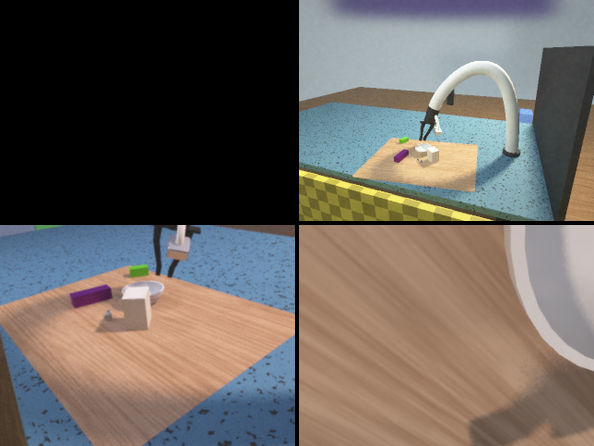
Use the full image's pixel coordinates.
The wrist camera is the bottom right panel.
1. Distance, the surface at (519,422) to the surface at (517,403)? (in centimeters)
1.0 centimeters.
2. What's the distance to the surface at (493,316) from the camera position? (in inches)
4.6 inches.
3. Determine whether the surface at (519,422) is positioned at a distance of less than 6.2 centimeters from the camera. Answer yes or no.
No.
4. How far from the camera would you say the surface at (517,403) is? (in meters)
0.135 meters.
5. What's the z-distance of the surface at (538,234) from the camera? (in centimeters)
10.0 centimeters.
